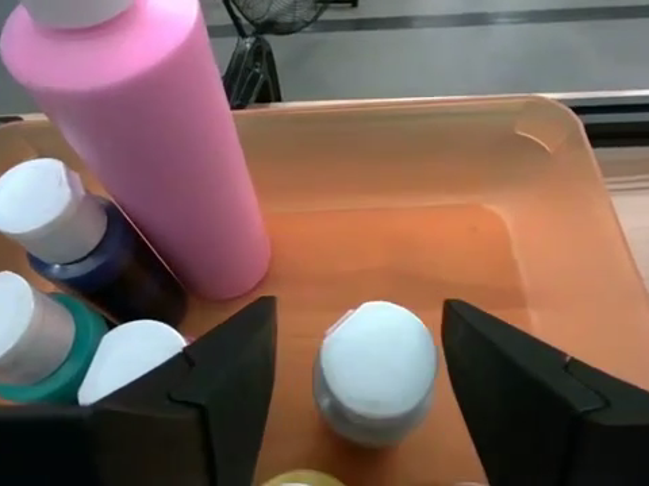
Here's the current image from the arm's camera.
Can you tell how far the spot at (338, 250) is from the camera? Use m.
0.226 m

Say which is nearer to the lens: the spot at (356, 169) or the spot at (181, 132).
the spot at (181, 132)

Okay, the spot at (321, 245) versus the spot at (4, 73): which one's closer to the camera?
the spot at (321, 245)

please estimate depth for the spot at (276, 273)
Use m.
0.221 m

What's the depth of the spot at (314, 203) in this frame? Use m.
0.236 m

